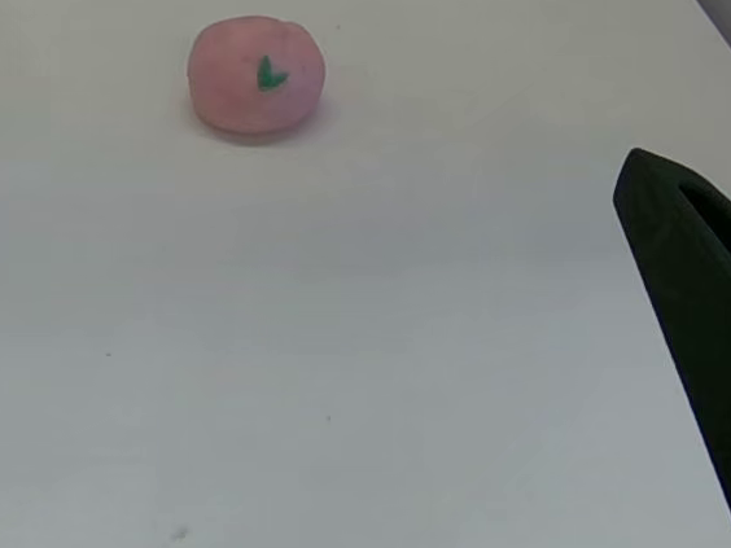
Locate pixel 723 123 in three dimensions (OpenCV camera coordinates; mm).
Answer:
(171, -74, 437)

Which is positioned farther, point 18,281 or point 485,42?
point 485,42

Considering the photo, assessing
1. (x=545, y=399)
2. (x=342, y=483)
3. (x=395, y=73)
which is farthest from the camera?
(x=395, y=73)

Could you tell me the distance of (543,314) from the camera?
0.335 meters

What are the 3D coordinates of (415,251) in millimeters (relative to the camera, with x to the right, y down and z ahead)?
(18, -9, 349)

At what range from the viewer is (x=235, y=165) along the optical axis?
372 mm

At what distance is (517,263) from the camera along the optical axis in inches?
13.84

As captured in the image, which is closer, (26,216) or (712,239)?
(712,239)

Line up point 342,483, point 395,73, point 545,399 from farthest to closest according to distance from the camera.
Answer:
1. point 395,73
2. point 545,399
3. point 342,483

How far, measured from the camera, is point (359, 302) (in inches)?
12.83

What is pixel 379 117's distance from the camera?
40.9cm

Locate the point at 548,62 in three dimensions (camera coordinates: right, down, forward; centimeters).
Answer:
(9.5, -11.3, 46.0)

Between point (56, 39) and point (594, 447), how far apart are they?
1.075 ft

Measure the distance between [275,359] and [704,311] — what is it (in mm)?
209

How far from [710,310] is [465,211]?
10.47 inches

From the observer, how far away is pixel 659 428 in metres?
0.305

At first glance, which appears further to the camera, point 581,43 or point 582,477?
point 581,43

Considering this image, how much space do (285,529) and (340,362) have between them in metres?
0.067

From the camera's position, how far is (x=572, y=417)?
0.303 metres

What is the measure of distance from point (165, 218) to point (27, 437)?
0.113 meters

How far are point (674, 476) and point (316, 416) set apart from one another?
0.115 m

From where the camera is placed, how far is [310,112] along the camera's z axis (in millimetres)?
387

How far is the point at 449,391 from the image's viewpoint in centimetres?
30.3
